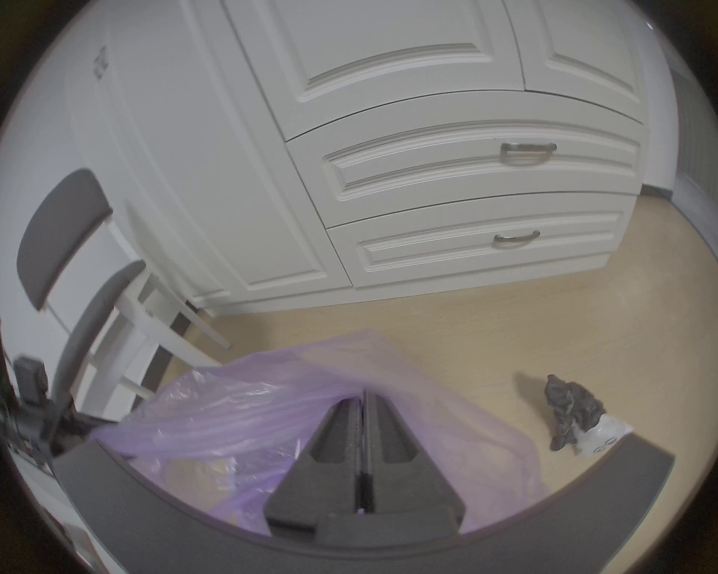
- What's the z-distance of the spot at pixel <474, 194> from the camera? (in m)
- 0.295 m.
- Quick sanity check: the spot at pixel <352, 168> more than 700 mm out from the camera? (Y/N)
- N
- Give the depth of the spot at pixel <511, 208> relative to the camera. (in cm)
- About 29.8 cm from the camera.
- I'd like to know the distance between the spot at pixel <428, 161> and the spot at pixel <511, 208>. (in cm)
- About 19.0 cm, straight-line.
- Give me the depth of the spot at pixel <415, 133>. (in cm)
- 24.2 cm from the camera.
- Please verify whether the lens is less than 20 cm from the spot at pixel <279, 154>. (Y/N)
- N
